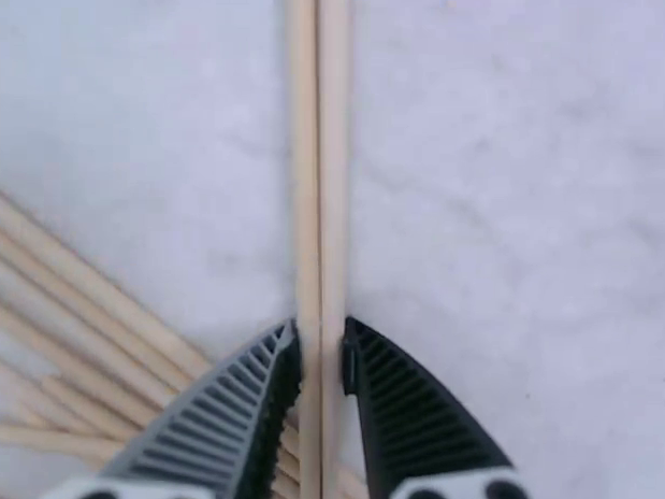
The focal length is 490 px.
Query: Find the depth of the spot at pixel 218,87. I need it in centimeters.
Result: 11.7 centimeters
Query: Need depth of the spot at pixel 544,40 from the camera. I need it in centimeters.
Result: 11.0 centimeters
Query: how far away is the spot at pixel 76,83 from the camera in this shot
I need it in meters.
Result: 0.117 meters
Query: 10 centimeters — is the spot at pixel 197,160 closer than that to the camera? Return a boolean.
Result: False
